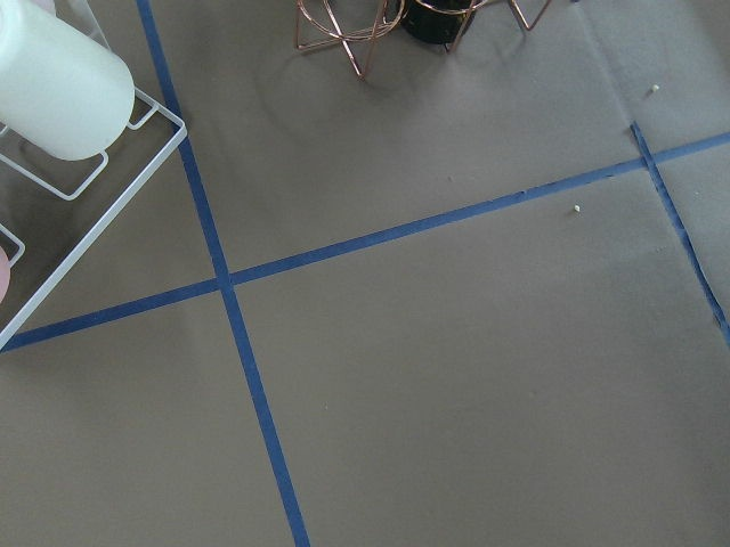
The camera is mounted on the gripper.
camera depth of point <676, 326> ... 18.2 inches
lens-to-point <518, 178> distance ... 18.6 inches
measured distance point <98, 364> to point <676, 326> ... 18.6 inches
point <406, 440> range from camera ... 16.0 inches
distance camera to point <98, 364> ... 15.0 inches
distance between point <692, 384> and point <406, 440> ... 10.1 inches
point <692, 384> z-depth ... 17.8 inches
